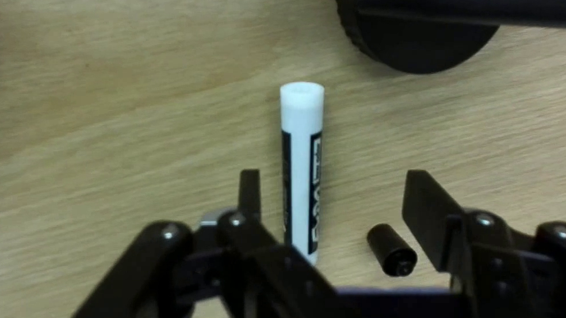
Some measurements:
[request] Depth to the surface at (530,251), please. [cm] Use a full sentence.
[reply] The z-distance from the camera to the surface at (530,251) is 12.3 centimeters.
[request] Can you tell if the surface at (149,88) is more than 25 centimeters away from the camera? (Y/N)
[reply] N
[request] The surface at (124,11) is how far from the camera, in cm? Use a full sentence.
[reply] In camera coordinates, the surface at (124,11) has a depth of 15.8 centimeters.
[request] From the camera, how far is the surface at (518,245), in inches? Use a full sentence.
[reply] In camera coordinates, the surface at (518,245) has a depth of 4.8 inches.
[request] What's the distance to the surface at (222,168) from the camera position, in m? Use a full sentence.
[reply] From the lens, the surface at (222,168) is about 0.196 meters away.
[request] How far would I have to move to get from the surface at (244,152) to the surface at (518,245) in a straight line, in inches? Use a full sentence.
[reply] Going straight from the surface at (244,152) to the surface at (518,245) covers 4.5 inches.
